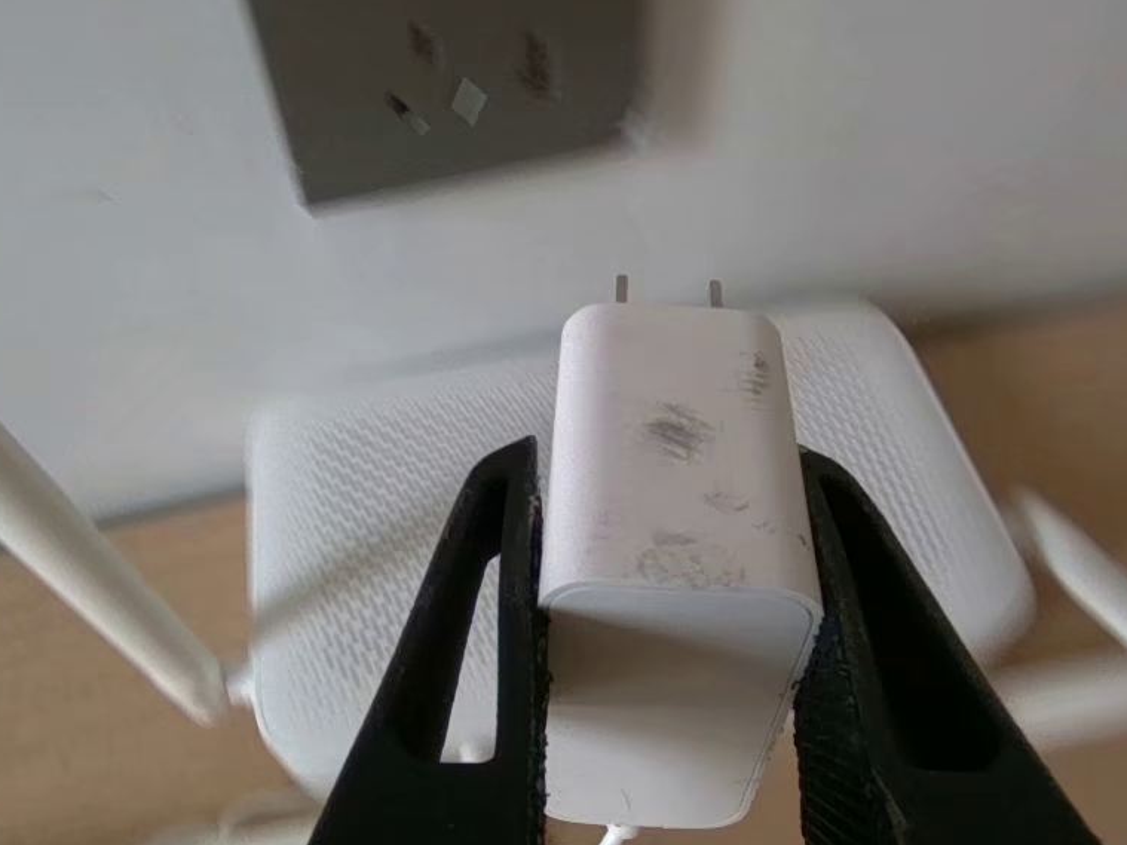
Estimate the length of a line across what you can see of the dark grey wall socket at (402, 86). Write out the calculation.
True span ≈ 8.3 cm
Edges: (272, 86), (637, 86)
Span in pixels = 637 − 272 = 365 px
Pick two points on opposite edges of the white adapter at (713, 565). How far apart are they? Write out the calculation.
True span ≈ 2.9 cm
Edges: (541, 565), (815, 565)
Span in pixels = 815 − 541 = 274 px
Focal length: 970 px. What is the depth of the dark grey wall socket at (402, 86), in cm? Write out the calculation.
Depth = focal length × true span ÷ span in pixels = 970 × 8.3 ÷ 365 = 22.1 cm
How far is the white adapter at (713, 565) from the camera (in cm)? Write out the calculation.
Depth = focal length × true span ÷ span in pixels = 970 × 2.9 ÷ 274 = 10.3 cm
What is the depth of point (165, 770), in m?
0.29
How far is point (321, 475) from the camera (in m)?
0.30
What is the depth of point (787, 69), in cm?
24.4
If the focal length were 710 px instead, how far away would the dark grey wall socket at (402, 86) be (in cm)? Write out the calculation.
Depth = focal length × true span ÷ span in pixels = 710 × 8.3 ÷ 365 = 16.1 cm
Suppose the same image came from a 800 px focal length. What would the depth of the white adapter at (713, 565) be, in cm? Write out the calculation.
Depth = focal length × true span ÷ span in pixels = 800 × 2.9 ÷ 274 = 8.5 cm
